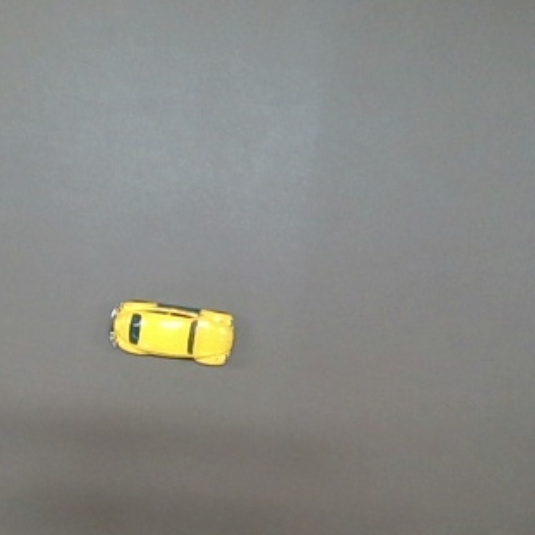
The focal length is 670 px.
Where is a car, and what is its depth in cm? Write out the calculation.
Position in the image: (172, 331)
Endpoints: (112, 324), (235, 341)
Size in the image = √((235 − 112)² + (341 − 324)²) = 124 px
Actual size ≈ 10.9 cm
Distance = focal length × actual size ÷ size in the image = 670 × 10.9 ÷ 124 = 58.9 cm
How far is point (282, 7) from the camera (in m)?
0.561
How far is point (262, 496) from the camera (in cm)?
63.0
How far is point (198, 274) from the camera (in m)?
0.597
